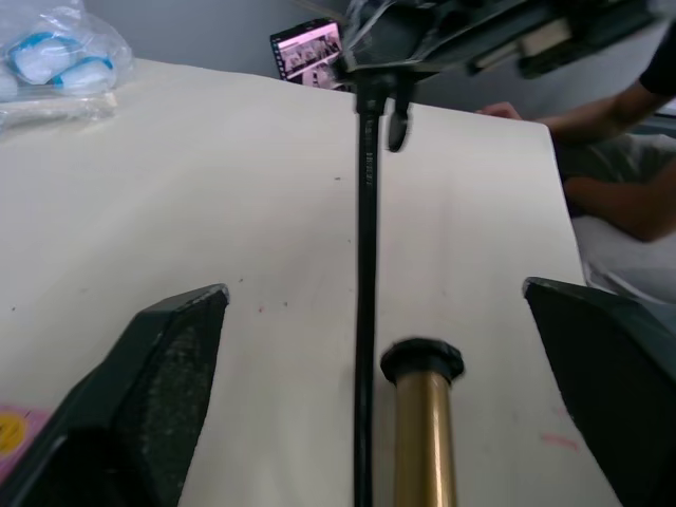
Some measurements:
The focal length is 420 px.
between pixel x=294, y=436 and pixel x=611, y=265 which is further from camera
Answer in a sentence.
Comparing how far pixel x=294, y=436 and pixel x=611, y=265 are from the camera, the farther is pixel x=611, y=265.
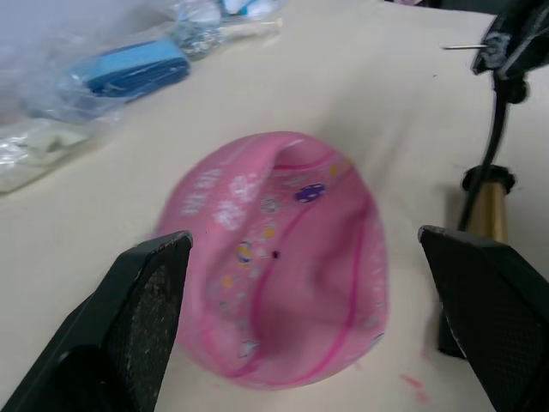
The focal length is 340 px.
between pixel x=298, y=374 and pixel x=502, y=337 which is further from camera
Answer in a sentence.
Comparing how far pixel x=298, y=374 and pixel x=502, y=337 are from the camera, the farther is pixel x=298, y=374.
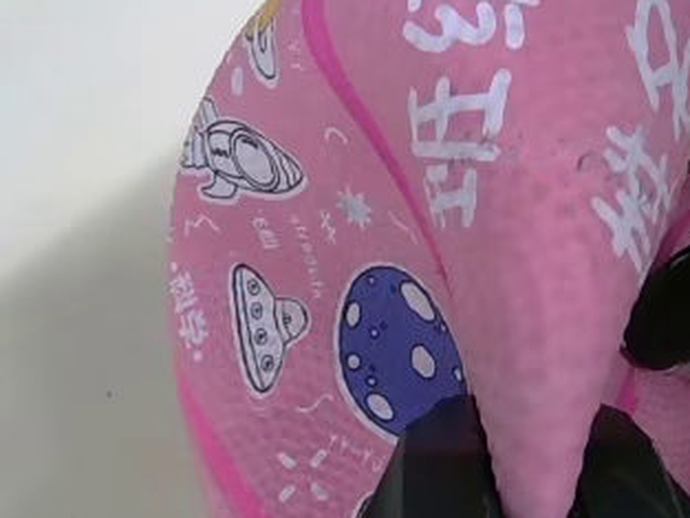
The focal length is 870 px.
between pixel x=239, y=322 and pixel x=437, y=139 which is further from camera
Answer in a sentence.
Comparing how far pixel x=239, y=322 and pixel x=437, y=139 are from the camera, the farther is pixel x=239, y=322.
